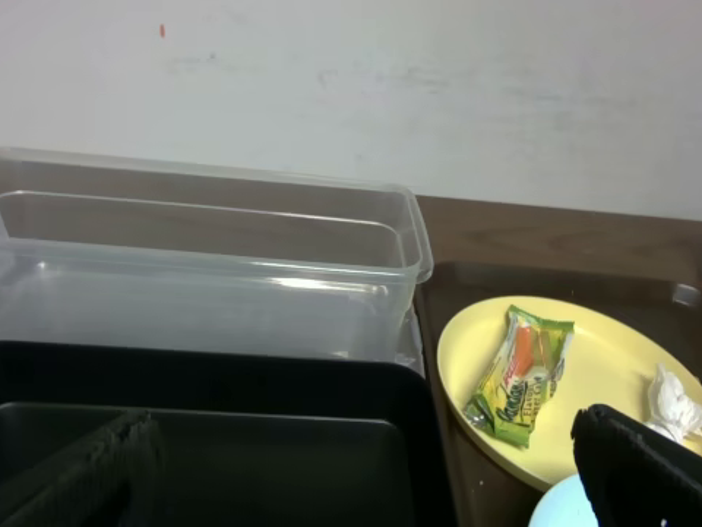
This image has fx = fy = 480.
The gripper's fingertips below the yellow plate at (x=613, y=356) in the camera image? Yes.
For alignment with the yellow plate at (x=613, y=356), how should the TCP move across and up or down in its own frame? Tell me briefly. Shift 0.194 m right and 0.155 m down.
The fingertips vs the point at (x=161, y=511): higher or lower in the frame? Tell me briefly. The fingertips are higher in the frame.
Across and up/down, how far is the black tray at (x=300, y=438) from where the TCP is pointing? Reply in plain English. 0.037 m left and 0.143 m down to line up with the black tray at (x=300, y=438).
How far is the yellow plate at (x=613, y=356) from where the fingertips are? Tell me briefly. I'd put it at 0.339 m.
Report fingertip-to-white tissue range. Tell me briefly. Close to 0.287 m.
